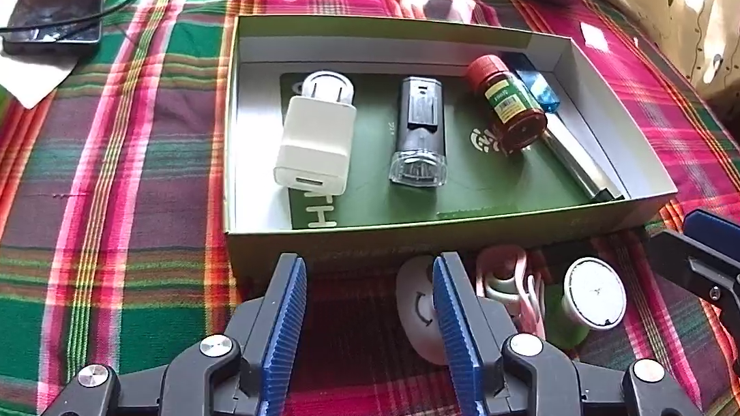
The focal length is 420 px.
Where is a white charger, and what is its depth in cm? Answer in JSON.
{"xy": [313, 137], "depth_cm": 19.0}
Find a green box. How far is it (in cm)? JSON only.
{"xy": [435, 231], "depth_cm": 16.0}
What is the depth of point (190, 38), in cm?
26.0
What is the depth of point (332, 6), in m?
0.319
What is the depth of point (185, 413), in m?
0.058
